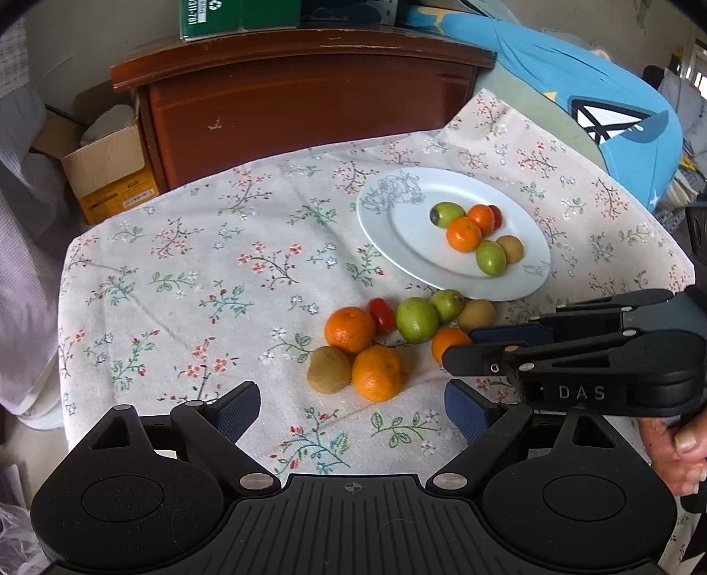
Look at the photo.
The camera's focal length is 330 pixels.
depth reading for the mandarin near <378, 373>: 190 mm
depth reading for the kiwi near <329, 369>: 195 mm
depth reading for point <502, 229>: 329 mm
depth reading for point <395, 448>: 187 mm
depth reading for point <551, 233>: 349 mm
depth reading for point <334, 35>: 254 mm
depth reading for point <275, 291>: 253 mm
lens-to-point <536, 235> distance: 318 mm
